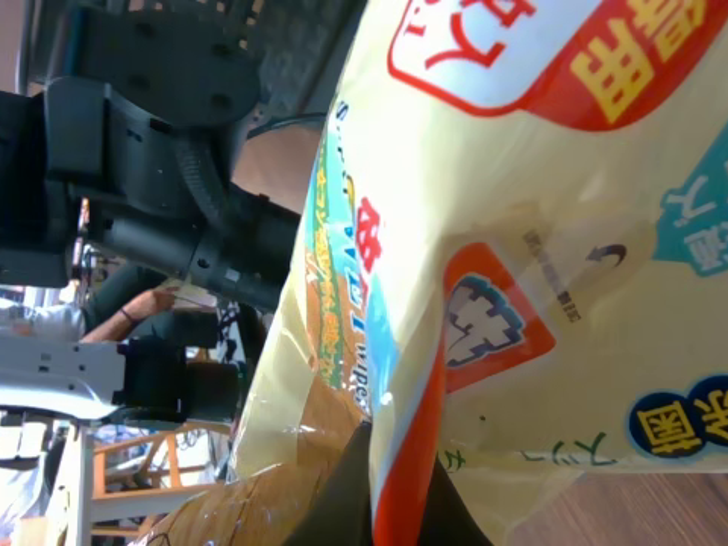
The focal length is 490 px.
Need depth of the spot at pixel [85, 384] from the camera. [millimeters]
around 446 mm
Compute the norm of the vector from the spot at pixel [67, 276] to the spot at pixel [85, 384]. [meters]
around 0.261 m
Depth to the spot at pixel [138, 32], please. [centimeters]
around 19.1 cm
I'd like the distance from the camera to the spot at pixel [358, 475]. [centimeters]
around 7.2 cm
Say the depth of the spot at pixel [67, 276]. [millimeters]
around 231 mm
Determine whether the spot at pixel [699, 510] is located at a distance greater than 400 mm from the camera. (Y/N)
N
